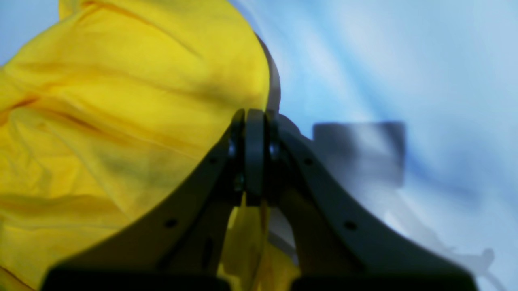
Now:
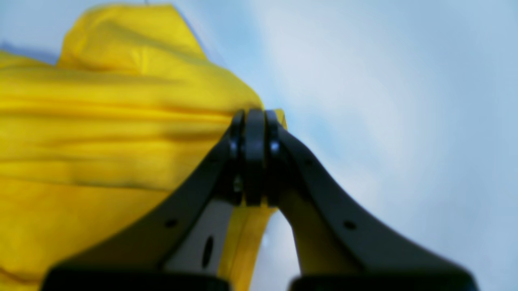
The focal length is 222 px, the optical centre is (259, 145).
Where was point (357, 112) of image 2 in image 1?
out of view
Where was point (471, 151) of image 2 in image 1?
out of view
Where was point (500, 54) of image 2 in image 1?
out of view
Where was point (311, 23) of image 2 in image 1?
out of view
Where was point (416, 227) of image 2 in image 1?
out of view
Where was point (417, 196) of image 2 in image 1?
out of view
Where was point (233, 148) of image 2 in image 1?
on the gripper
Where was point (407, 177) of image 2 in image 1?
out of view
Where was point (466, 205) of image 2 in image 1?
out of view
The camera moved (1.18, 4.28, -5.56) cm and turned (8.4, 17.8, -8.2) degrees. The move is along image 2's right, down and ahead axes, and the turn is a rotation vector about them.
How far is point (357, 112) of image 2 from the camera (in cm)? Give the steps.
In image 1: out of view, so can't triangulate
Depth: about 17.1 cm
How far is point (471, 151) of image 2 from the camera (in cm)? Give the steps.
In image 1: out of view, so can't triangulate
Depth: about 17.2 cm
